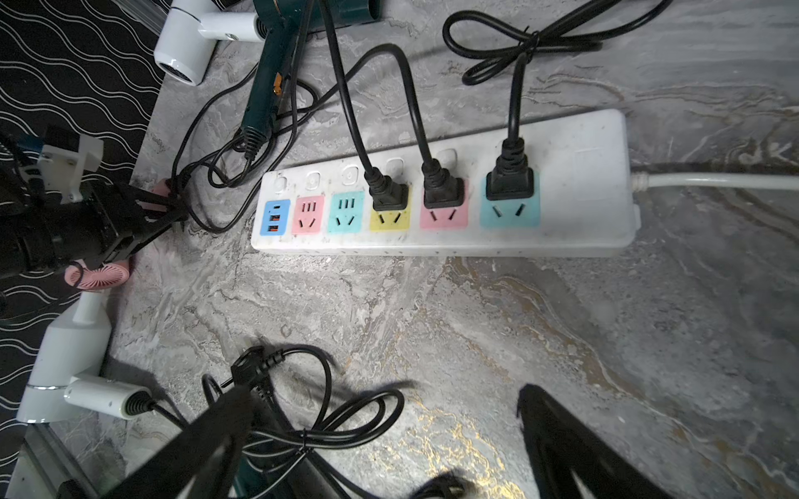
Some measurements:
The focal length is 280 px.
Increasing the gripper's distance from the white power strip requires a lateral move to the left.
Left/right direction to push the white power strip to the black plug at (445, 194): left.
